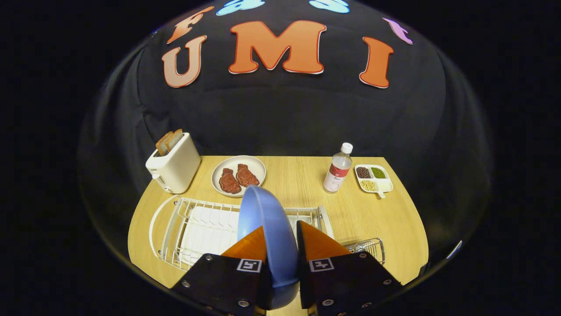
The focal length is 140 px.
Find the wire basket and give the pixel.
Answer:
(370, 246)

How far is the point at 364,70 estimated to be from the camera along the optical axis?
36.2 centimetres

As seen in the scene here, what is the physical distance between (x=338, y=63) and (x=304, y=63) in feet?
0.404

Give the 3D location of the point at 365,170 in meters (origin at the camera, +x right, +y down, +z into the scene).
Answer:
(0.327, 0.032, 0.512)

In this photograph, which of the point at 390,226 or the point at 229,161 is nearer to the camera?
the point at 390,226

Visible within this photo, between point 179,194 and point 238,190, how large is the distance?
22.9 cm

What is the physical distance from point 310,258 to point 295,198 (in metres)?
0.360

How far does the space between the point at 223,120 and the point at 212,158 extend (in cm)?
19.3

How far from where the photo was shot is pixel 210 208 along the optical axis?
36.4 cm

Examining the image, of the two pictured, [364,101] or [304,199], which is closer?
[304,199]

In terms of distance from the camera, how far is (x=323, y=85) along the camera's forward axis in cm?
43.8

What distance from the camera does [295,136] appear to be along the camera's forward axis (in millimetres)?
608

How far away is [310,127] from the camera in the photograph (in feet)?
1.885

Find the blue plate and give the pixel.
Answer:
[263, 219]

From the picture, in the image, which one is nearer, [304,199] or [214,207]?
[214,207]

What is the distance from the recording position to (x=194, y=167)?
0.483 m

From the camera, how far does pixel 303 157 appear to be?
0.596 meters

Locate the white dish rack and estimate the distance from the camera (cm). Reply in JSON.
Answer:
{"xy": [197, 224], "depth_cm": 31.5}

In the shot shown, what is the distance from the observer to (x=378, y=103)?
462 mm

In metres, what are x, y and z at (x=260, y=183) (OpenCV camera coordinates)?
(-0.074, 0.071, 0.445)
